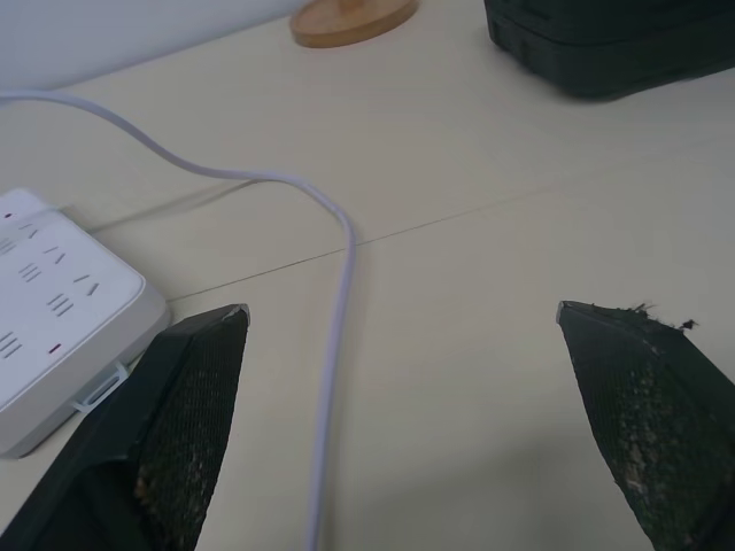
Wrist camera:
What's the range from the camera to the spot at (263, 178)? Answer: 0.289 meters
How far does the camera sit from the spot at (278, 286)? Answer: 0.224 meters
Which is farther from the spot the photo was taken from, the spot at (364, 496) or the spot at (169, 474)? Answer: the spot at (364, 496)
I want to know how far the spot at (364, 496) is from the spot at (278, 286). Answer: 0.114 meters
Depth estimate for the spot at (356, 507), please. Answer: 0.139 meters
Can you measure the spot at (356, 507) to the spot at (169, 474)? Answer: 0.091 meters
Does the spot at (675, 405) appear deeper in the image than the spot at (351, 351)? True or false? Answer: false
